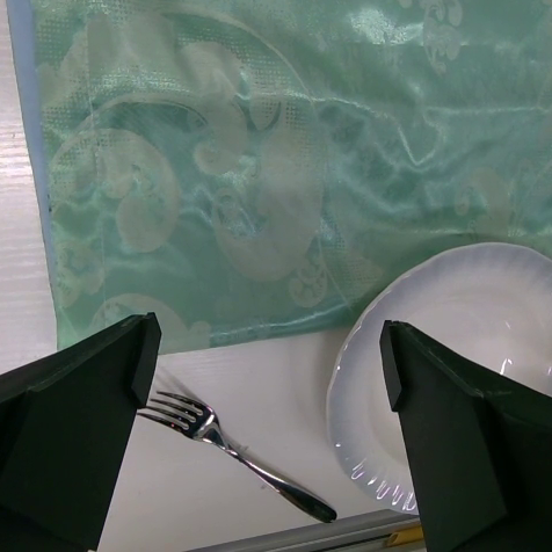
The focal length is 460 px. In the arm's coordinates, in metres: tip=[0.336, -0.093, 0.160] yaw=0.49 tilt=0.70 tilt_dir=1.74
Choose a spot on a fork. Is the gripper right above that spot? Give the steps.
Fork: pixel (186, 415)
Where the gripper would land: (218, 256)
Offset right in the picture: about -0.024 m
Offset up in the picture: about -0.112 m
Picture right, in the arm's axes = (cos(yaw), sin(yaw)) = (cos(0.49), sin(0.49)) = (0.882, 0.471)
Picture up, in the arm's axes = (-sin(yaw), cos(yaw)) = (-0.471, 0.882)
Move = offset right * picture right + offset up * picture up = -0.024 * (0.882, 0.471) + (-0.112) * (-0.471, 0.882) = (0.032, -0.110) m
Target = tip + move = (0.336, -0.093) + (0.032, -0.110) = (0.368, -0.203) m
Distance to move = sqrt(0.032^2 + (-0.110)^2) = 0.115 m
Lined up (within 0.02 m)? 0.115 >= 0.02, so no
